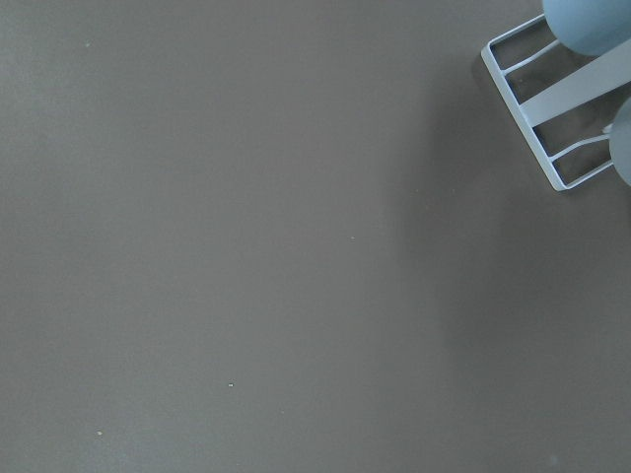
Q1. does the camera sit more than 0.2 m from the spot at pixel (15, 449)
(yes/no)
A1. Yes.

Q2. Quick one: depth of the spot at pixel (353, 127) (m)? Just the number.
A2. 0.367

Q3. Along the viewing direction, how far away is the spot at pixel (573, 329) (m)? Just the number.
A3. 0.370

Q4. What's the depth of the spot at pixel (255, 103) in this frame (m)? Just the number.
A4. 0.365

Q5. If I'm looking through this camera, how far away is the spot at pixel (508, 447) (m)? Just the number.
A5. 0.368

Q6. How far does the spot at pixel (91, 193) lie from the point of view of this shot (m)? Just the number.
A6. 0.361

